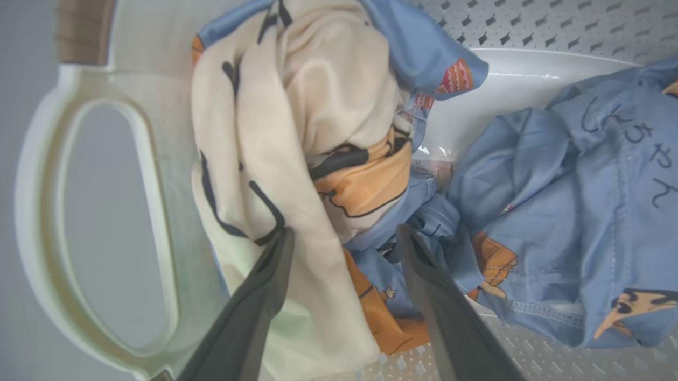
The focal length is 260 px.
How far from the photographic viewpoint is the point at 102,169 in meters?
0.078

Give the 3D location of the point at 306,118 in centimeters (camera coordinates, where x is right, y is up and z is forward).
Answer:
(-1.0, 2.1, 7.9)

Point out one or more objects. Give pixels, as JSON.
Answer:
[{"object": "white handle", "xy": [34, 211]}]

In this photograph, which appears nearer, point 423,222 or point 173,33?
point 173,33

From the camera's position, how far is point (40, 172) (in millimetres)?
66

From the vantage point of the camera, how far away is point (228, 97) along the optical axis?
0.074 m

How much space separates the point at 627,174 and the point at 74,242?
193mm

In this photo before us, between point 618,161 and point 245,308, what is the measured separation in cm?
14.3

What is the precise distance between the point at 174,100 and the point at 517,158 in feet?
0.472

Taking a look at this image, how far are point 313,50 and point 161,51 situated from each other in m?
0.045

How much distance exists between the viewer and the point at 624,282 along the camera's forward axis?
0.328 ft

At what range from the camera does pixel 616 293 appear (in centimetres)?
10.3

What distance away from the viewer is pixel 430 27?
0.368ft

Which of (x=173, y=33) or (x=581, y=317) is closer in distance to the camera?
(x=173, y=33)

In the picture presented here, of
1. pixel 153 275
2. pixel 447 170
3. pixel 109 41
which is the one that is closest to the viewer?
pixel 109 41

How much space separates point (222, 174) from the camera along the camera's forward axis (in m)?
0.077

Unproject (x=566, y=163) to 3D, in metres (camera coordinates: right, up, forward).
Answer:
(0.099, 0.012, 0.113)

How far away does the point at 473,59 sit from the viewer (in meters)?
0.126
